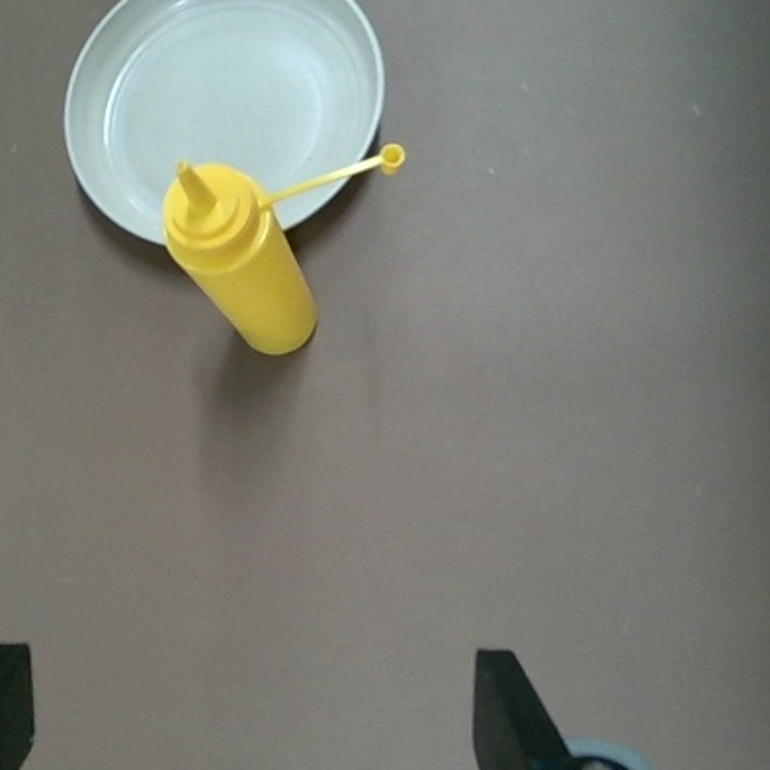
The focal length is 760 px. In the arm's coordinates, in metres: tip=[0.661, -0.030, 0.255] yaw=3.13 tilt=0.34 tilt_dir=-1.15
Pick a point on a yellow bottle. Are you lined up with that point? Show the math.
Yellow bottle: pixel (243, 268)
Going straight down, the gripper lands at: (357, 589)
Gap right in the picture ≈ -0.033 m
Gap up in the picture ≈ 0.137 m
Picture right, in the arm's axes = (cos(yaw), sin(yaw)) = (cos(3.13), sin(3.13)) = (-1.000, 0.012)
Picture up, in the arm's axes = (-sin(yaw), cos(yaw)) = (-0.012, -1.000)
Move = gap right * picture right + gap up * picture up = -0.033 * (-1.000, 0.012) + 0.137 * (-0.012, -1.000) = (0.031, -0.137) m
New position = tip + move = (0.661, -0.030) + (0.031, -0.137) = (0.692, -0.167) m
Distance to move = sqrt(0.031^2 + (-0.137)^2) = 0.140 m
Lined up (within 0.02 m)? 0.140 >= 0.02, so no
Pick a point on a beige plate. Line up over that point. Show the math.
Beige plate: pixel (268, 55)
Going straight down, the gripper lands at: (357, 589)
Gap right in the picture ≈ -0.048 m
Gap up in the picture ≈ 0.328 m
Picture right, in the arm's axes = (cos(yaw), sin(yaw)) = (cos(3.13), sin(3.13)) = (-1.000, 0.012)
Picture up, in the arm's axes = (-sin(yaw), cos(yaw)) = (-0.012, -1.000)
Move = gap right * picture right + gap up * picture up = -0.048 * (-1.000, 0.012) + 0.328 * (-0.012, -1.000) = (0.044, -0.329) m
New position = tip + move = (0.661, -0.030) + (0.044, -0.329) = (0.705, -0.359) m
Distance to move = sqrt(0.044^2 + (-0.329)^2) = 0.332 m
Already lined up (within 0.02 m)? 0.332 >= 0.02, so no
